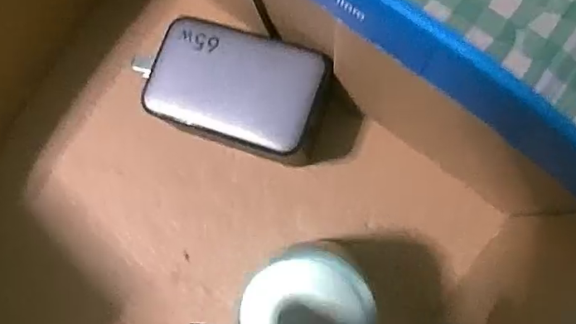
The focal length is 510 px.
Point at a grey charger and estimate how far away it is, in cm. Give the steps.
Location: (235, 87)
Edge pixels: (211, 138), (244, 32)
Apparent size = √((244 - 211)² + (138 - 32)²) = 111 px
Actual size ≈ 4.1 cm
Distance = focal length × actual size / apparent size = 510 × 4.1 / 111 = 18.8 cm
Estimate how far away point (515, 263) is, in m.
0.165
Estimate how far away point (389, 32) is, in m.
0.116
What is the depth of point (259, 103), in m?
0.177
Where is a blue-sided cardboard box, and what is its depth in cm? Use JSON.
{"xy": [1, 244], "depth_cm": 21.9}
